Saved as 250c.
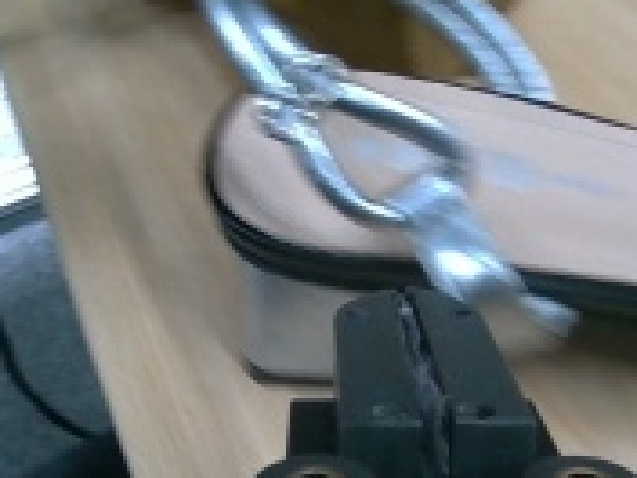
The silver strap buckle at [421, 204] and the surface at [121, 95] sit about 15.3 cm from each other.
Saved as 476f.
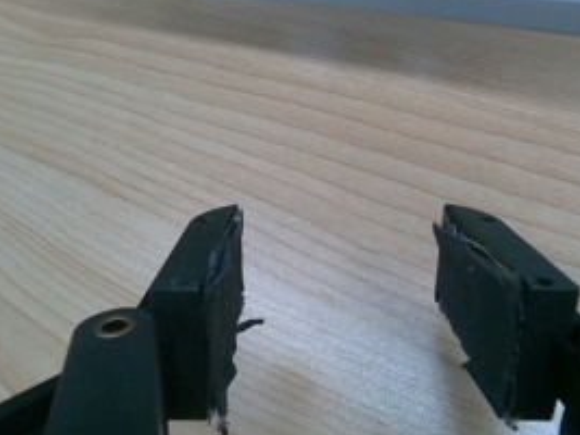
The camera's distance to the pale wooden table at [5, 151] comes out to 20.6 cm.
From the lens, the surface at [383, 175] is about 15.2 cm away.
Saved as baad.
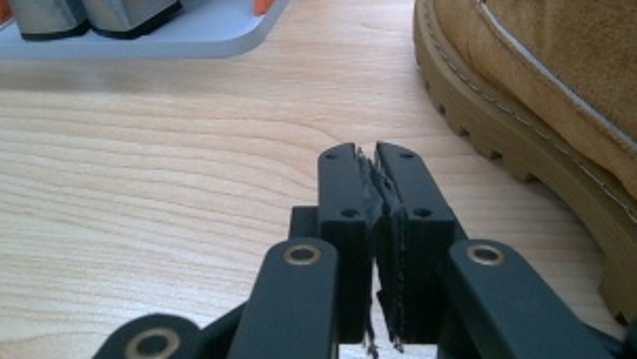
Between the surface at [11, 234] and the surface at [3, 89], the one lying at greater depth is the surface at [3, 89].
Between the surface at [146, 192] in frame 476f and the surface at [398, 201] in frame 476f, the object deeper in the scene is the surface at [146, 192] in frame 476f.
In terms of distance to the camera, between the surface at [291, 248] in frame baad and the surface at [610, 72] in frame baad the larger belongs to the surface at [610, 72] in frame baad.
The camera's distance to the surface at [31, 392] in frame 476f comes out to 6.4 cm.
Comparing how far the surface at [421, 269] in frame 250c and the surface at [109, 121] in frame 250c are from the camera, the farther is the surface at [109, 121] in frame 250c.
